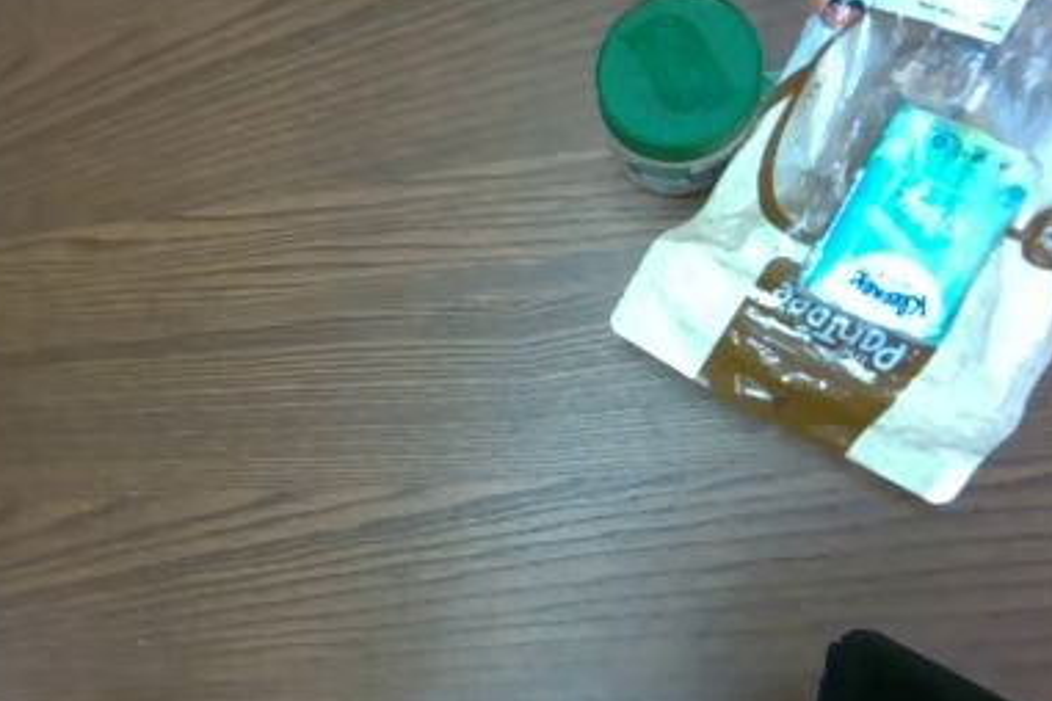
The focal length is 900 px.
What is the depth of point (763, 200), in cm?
36.6
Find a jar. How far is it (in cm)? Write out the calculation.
Position in the image: (683, 56)
Edges: (600, 93), (763, 93)
Size in the image = 763 - 600 = 163 px
Actual size ~ 6.2 cm
Depth = focal length * actual size / size in the image = 900 * 6.2 / 163 = 34.2 cm
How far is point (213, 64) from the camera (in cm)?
52.3
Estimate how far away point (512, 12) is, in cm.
46.7
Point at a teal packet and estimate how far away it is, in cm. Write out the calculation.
Position in the image: (934, 205)
Edges: (866, 319), (975, 130)
Size in the image = sqrt((975 - 866)**2 + (319 - 130)**2) = 218 px
Actual size ~ 7.5 cm
Depth = focal length * actual size / size in the image = 900 * 7.5 / 218 = 31.0 cm
